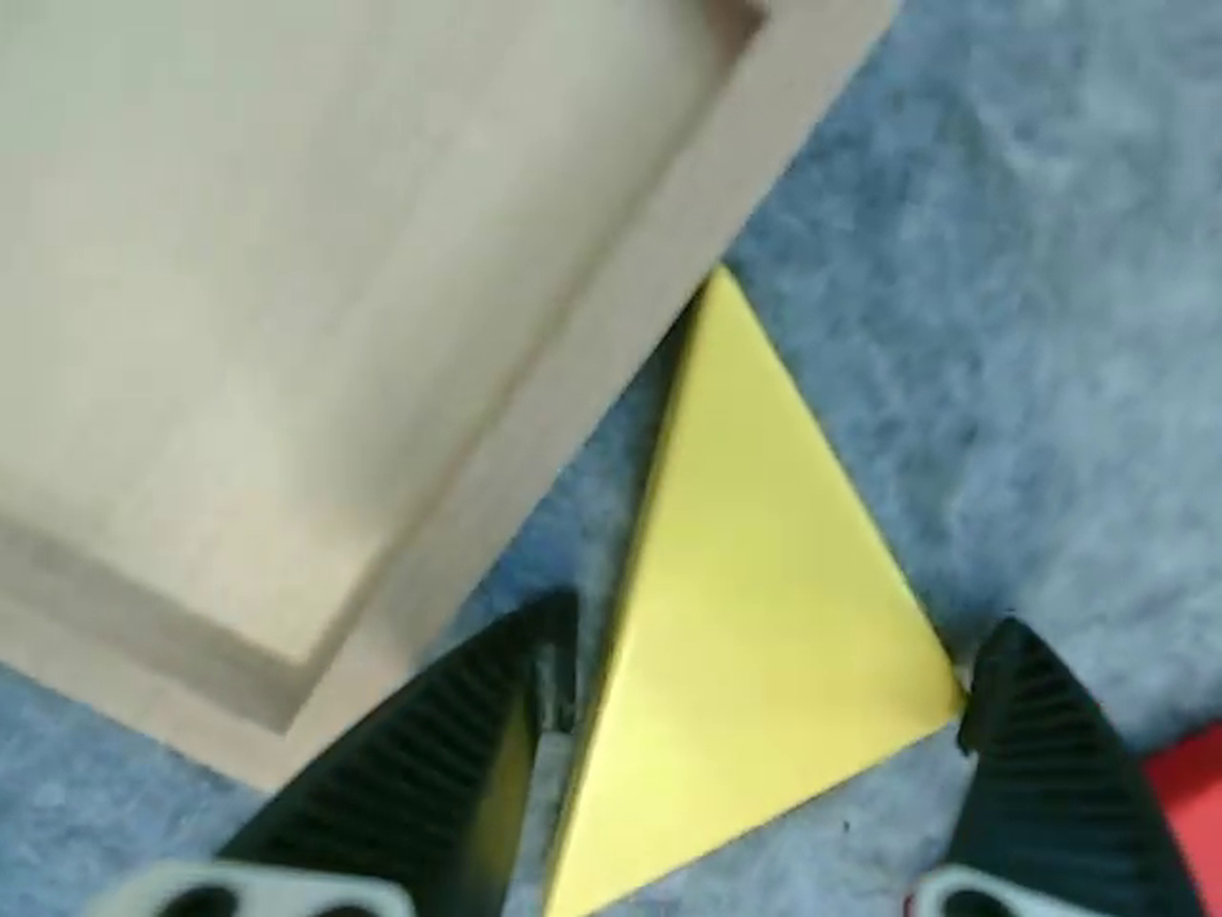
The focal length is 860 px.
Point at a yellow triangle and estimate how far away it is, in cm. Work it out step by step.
Location: (778, 660)
Opposite edges: (625, 589), (952, 675)
Span in the image = √((952 − 625)² + (675 − 589)²) = 338 px
True span ≈ 4.4 cm
Distance from the camera = focal length × true span ÷ span in the image = 860 × 4.4 ÷ 338 = 11.2 cm
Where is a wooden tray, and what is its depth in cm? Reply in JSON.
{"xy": [340, 258], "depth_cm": 10.0}
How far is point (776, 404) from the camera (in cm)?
10.2
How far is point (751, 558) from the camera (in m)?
0.106
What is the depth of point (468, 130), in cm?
9.5
